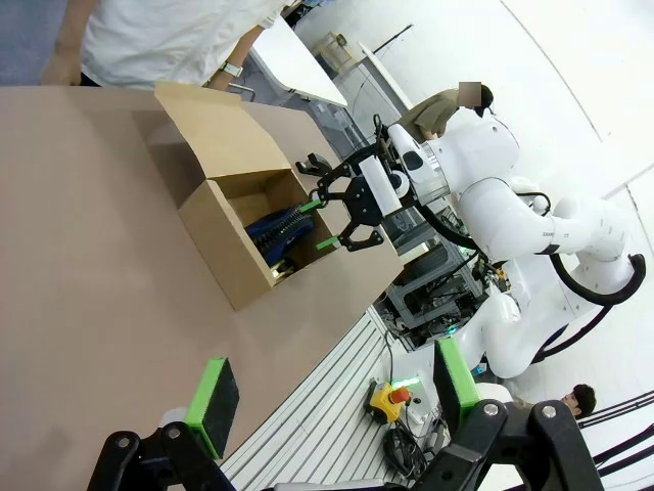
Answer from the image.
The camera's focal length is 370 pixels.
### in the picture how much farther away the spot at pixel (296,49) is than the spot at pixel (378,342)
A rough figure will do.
397 millimetres

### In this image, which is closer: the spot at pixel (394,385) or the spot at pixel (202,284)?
The spot at pixel (202,284)

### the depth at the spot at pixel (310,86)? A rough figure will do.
1314 millimetres

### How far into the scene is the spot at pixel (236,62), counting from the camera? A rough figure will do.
806 millimetres

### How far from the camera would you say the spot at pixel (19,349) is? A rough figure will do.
270 millimetres

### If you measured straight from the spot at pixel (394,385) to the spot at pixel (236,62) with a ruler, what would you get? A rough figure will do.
933 millimetres

